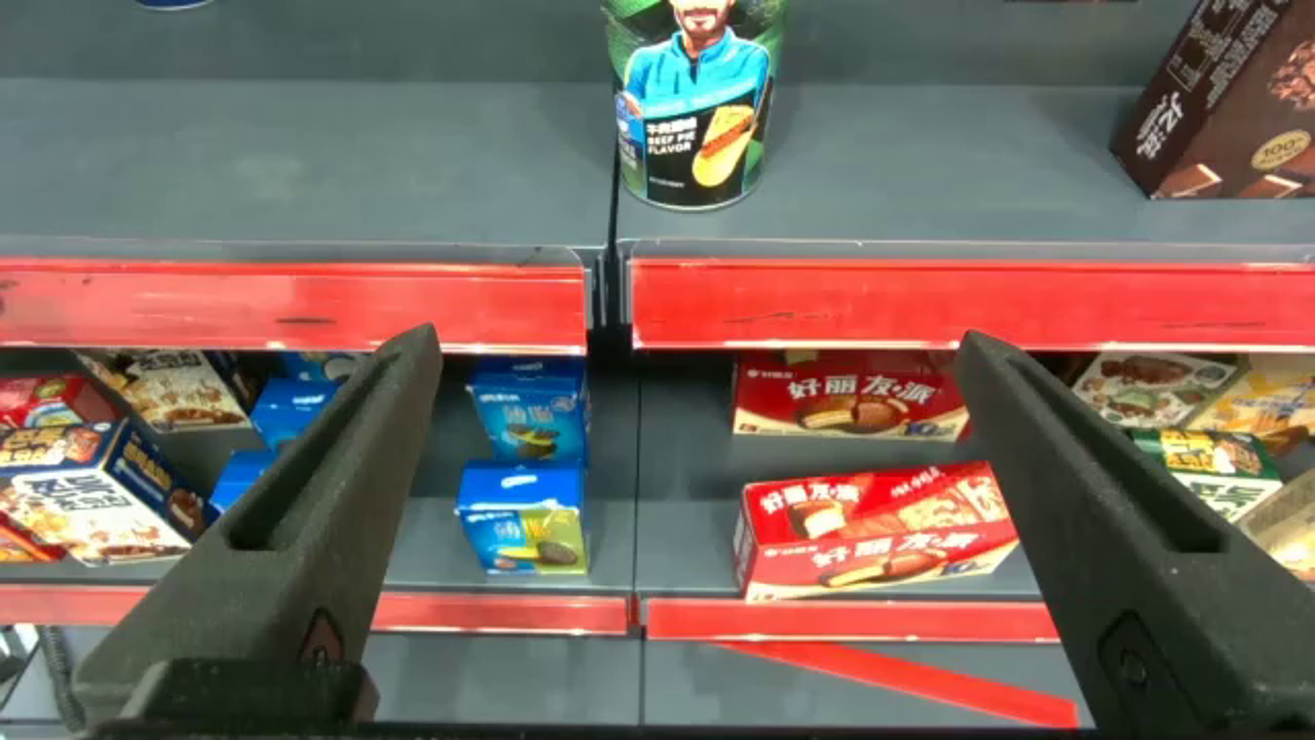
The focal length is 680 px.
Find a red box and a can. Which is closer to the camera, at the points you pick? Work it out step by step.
Red box: pixel (870, 531), depth ~ 52.7 cm
Can: pixel (691, 48), depth ~ 26.3 cm
Depths: 26.3 < 52.7
Closer: can
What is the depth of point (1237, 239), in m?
0.292
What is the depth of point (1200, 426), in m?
0.628
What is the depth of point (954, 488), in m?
0.548
